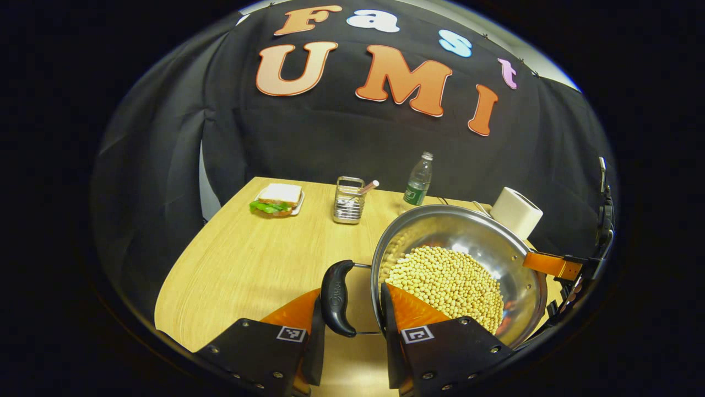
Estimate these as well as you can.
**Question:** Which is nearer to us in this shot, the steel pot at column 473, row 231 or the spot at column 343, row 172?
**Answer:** steel pot at column 473, row 231

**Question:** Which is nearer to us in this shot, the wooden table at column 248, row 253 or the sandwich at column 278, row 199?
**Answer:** wooden table

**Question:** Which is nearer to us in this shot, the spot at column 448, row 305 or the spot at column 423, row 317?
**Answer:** spot at column 423, row 317

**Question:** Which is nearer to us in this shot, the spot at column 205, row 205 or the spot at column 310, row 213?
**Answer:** spot at column 310, row 213

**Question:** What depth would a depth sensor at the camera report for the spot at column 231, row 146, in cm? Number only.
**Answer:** 61.6

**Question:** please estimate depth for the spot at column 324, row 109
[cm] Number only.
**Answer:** 58.8

